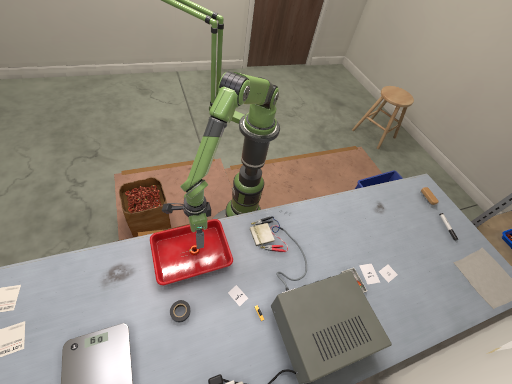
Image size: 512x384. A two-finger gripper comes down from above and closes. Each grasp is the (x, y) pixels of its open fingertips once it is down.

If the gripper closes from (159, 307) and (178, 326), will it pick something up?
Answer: No

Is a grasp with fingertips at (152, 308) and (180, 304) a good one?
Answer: No

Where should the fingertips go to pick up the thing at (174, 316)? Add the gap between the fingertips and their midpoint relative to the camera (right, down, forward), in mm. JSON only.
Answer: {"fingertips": [[166, 316], [193, 305]], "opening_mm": 87, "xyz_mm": [-239, 377, 870]}

